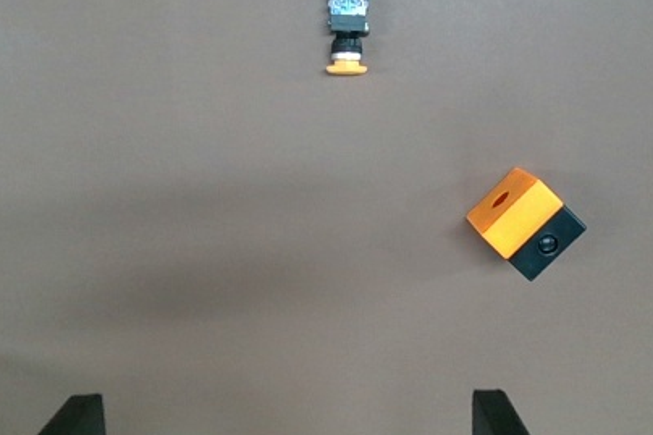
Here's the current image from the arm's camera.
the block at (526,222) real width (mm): 90
